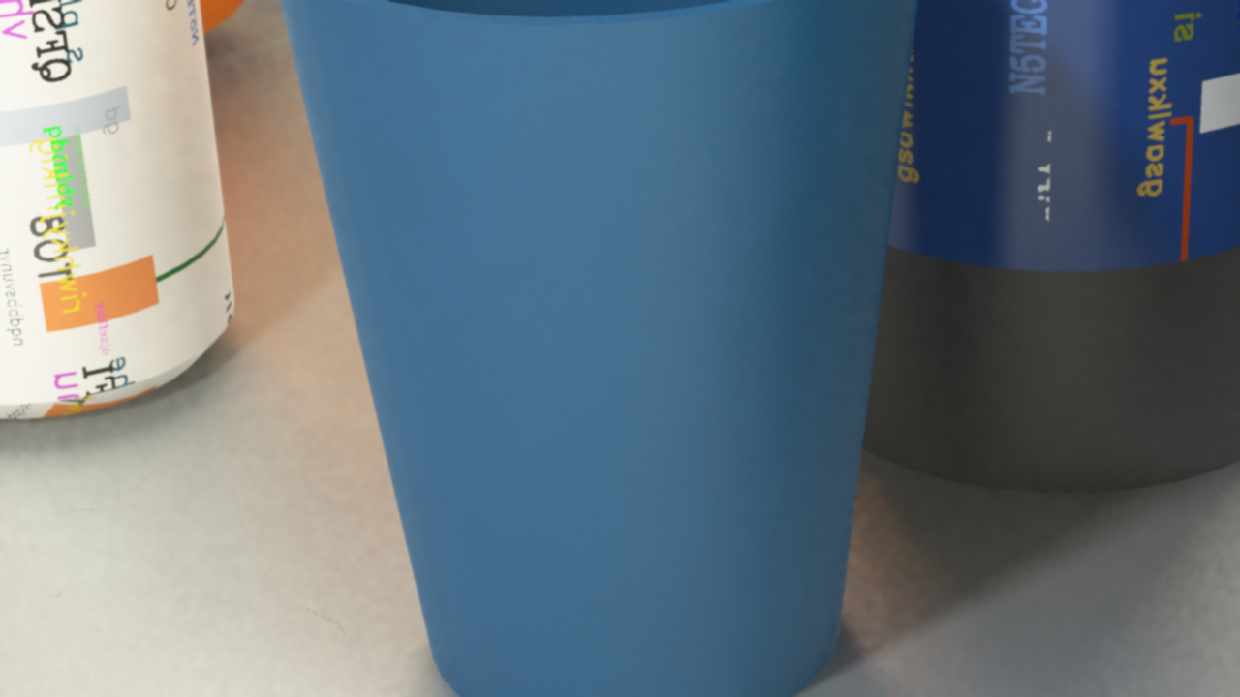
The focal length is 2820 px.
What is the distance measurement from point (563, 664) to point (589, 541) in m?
0.023

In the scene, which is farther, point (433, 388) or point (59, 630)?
point (59, 630)

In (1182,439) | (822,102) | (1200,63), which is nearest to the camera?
(822,102)

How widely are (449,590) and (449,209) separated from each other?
0.220ft

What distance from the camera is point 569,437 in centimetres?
37.5

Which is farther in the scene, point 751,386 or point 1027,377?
point 1027,377

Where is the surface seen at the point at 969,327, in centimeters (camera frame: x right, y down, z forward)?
(5.6, -0.3, 45.4)

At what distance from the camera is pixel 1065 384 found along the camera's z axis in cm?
45.3

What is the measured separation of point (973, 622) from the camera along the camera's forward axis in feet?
1.402

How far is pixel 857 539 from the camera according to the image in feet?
1.482

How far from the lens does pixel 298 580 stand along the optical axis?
44.8cm

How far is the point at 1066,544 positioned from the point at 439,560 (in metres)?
0.107

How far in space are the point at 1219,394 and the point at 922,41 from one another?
7.9 cm

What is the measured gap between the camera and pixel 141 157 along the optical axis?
1.599 ft

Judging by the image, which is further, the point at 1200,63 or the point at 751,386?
the point at 1200,63

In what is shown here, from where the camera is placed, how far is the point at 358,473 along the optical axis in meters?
0.479

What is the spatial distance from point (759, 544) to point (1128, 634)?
6.7 centimetres

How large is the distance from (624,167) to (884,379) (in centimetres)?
12.7

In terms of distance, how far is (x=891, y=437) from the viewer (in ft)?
1.549

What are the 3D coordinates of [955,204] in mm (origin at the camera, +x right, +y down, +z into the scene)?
(53, -23, 445)

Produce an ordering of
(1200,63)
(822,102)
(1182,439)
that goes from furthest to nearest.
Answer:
(1182,439), (1200,63), (822,102)

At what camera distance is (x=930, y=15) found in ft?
1.424

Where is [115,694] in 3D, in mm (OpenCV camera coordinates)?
(-75, 52, 421)
